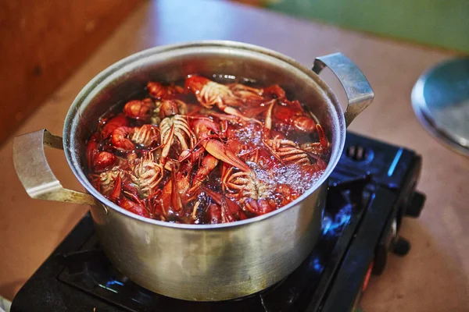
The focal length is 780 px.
[INFO] depth to the stainless steel pot at pixel [198, 244]: 62.6 cm
[INFO] depth to the metal pot handle at pixel [41, 169]: 62.6 cm
[INFO] the stainless steel pot at pixel [198, 244] - width: 22.1 cm
